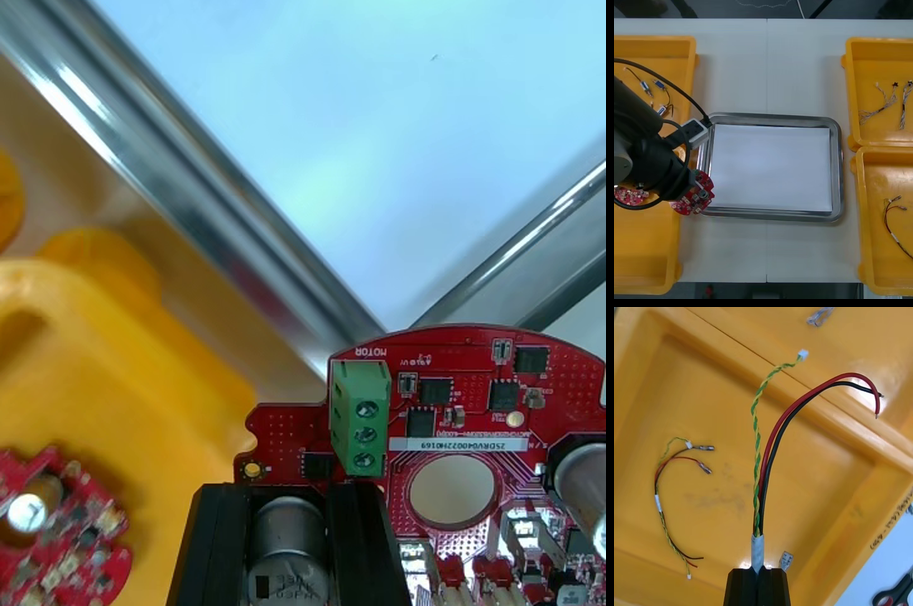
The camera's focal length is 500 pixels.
Input: what depth is the point at (550, 3) at
Use inches. No need to be exact. Answer in JSON.
Output: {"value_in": 7}
Input: The point at (412, 445) and the point at (266, 385): which is further from the camera? Answer in JSON.
Output: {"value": "point at (266, 385)"}
Input: Please determine how far apart the point at (266, 385) and the point at (226, 36) are. Use inches. No need to be exact. Answer in JSON.
Output: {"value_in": 6}
